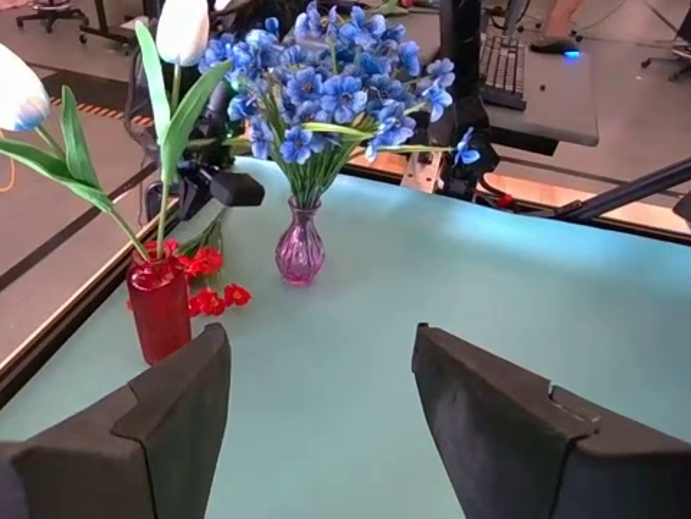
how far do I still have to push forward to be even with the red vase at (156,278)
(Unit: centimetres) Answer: approx. 28.7 cm
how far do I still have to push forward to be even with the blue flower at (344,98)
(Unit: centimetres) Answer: approx. 30.4 cm
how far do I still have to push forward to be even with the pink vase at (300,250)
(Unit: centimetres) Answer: approx. 42.5 cm
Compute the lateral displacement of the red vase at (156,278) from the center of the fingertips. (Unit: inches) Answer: 4.9 in to the left
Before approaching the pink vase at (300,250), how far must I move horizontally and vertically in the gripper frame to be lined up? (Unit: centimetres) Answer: 0.8 cm to the right, 11.7 cm down
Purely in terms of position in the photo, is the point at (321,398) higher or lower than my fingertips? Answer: lower
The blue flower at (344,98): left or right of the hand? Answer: right
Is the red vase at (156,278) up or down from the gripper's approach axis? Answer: down
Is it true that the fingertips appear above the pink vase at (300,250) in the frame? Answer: no
